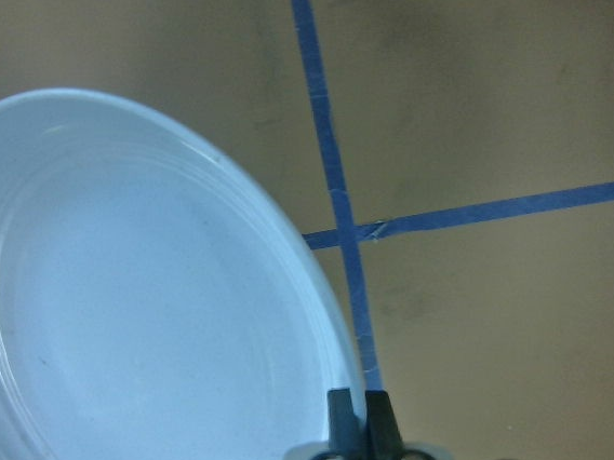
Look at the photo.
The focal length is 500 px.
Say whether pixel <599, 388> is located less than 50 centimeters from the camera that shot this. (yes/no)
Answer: yes
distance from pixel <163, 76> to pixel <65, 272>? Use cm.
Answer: approx. 12.3 centimeters
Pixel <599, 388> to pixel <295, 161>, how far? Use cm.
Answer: approx. 22.0 centimeters
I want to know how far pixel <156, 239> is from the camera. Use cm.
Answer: approx. 19.5 centimeters
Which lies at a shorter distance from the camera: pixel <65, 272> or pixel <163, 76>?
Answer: pixel <65, 272>
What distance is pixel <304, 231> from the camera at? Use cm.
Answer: approx. 28.5 centimeters
